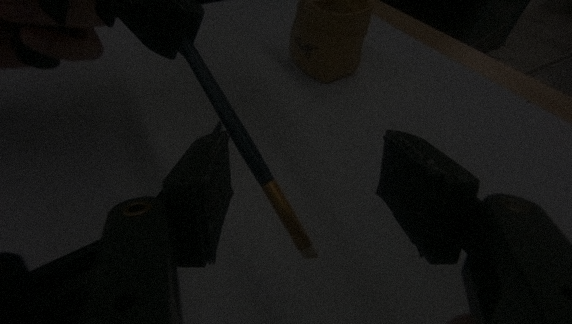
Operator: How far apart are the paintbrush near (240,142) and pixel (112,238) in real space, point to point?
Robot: About 7.6 cm.
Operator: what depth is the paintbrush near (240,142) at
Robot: It's about 13.0 cm away.
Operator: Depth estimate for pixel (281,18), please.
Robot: The camera is 43.7 cm from pixel (281,18).
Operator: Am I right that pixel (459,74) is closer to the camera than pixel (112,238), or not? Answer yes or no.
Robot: No.
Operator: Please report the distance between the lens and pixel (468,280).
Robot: 7.6 cm from the camera.
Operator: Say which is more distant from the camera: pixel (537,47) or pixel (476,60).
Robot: Pixel (537,47) is further.
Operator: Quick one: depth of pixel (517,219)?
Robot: 6.8 cm from the camera.
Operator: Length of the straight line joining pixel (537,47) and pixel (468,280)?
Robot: Straight line: 264.8 cm.
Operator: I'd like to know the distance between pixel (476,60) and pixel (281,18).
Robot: Estimated: 29.0 cm.
